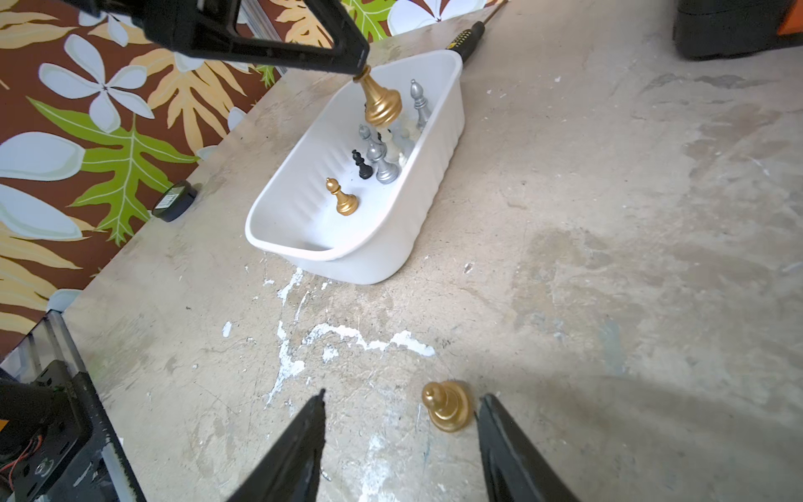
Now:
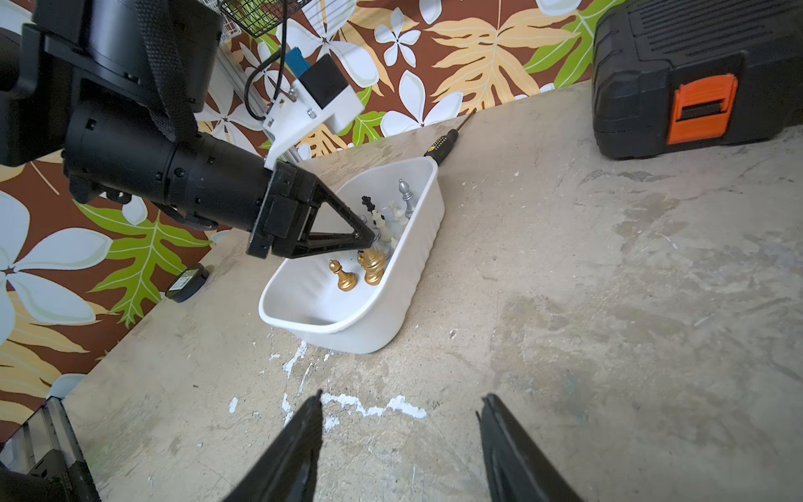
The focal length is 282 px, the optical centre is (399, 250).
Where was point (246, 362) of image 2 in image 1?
[239, 287]
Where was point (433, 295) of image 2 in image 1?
[446, 222]
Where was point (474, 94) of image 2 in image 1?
out of view
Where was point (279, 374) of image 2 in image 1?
[274, 300]
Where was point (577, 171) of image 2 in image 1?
[639, 76]
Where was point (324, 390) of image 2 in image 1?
[321, 320]
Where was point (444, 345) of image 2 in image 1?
[458, 279]
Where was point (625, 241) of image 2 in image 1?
[697, 165]
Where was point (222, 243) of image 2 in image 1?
[209, 160]
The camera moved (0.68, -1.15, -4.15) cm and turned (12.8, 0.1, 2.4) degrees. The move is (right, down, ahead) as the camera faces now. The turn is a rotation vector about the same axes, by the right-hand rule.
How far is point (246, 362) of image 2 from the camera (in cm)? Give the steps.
In image 1: (239, 287)
Lens distortion: small
Without the rotation = (239, 287) rotated by (-12.8, -0.1, -2.4) degrees = (232, 362)
Shift in x = 232 − 246 = -14 px
Pixels from centre = 232 − 399 = -167 px
Depth = (focal length × move right − pixels from centre × move ahead) / shift = (282 × 0.68 − (-167) × (-4.15)) / (-14) = (191.76 − 693.05) / (-14) = -501.29 / (-14) = 35.8 cm
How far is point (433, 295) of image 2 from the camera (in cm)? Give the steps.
In image 1: (446, 222)
Lens distortion: small
Without the rotation = (446, 222) rotated by (-12.8, -0.1, -2.4) degrees = (446, 283)
Shift in x = 446 − 433 = 13 px
Pixels from centre = 446 − 399 = 47 px
Depth = (focal length × move right − pixels from centre × move ahead) / shift = (282 × 0.68 − 47 × (-4.15)) / 13 = (191.76 − (-195.05)) / 13 = 386.81 / 13 = 29.8 cm
